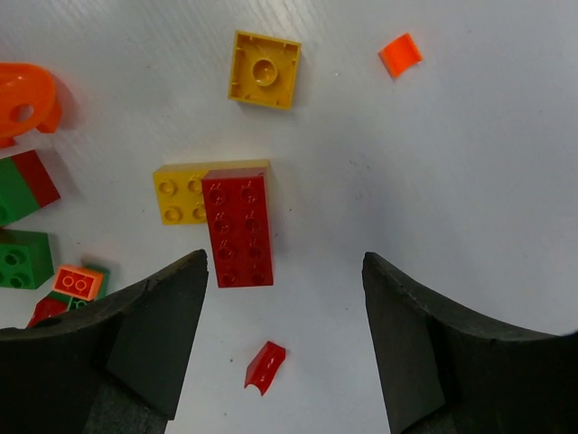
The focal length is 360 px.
To avoid the yellow brick at 265,62, the gripper should sidestep right.
Best lateral move for the gripper to clear the green brick at 27,267: right.
The answer for where the yellow brick at 265,62 is vertically in the image relative to the green brick at 27,267 is up.
